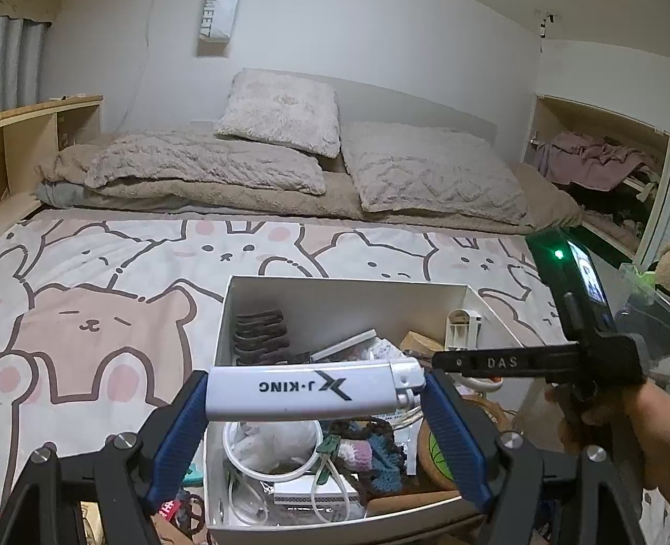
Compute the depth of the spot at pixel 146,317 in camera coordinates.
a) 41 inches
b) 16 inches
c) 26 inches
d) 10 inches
b) 16 inches

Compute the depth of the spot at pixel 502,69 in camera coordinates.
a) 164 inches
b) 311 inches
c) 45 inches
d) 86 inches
c) 45 inches

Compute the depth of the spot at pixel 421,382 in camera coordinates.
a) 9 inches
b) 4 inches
b) 4 inches

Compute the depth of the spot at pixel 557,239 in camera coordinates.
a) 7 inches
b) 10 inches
a) 7 inches

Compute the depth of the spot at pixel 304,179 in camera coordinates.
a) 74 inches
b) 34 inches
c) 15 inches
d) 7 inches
b) 34 inches

